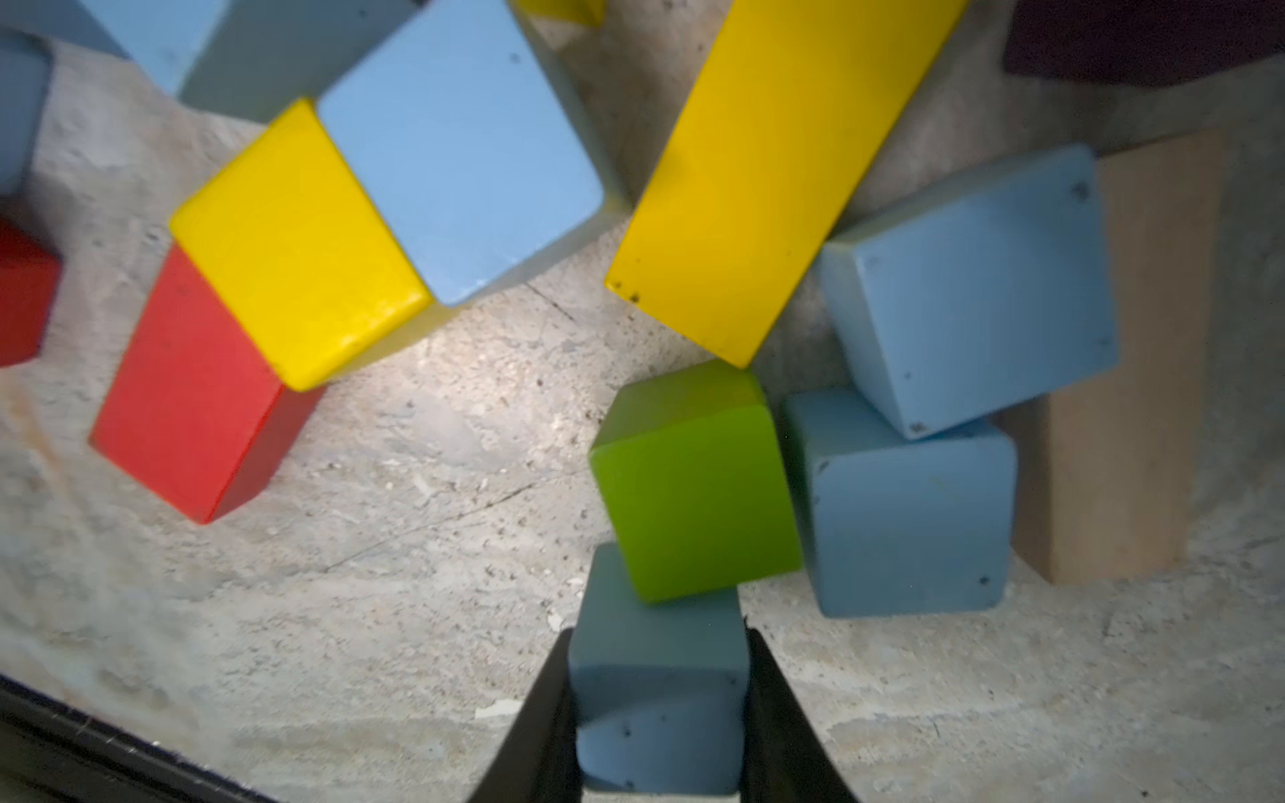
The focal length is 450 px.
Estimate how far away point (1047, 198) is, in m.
0.057
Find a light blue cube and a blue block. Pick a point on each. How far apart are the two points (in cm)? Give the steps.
Light blue cube: pixel (658, 662), depth: about 7.3 cm
Blue block: pixel (966, 286), depth: about 6.1 cm
Gap across the image: about 6.8 cm
Depth gap = 7.3 - 6.1 = 1.2 cm
Distance = sqrt(gap across the image^2 + depth gap^2) = sqrt(6.8^2 + 1.2^2) = 6.9 cm
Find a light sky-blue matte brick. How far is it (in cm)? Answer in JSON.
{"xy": [238, 57], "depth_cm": 6.3}
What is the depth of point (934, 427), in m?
0.068
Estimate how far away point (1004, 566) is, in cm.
7.4
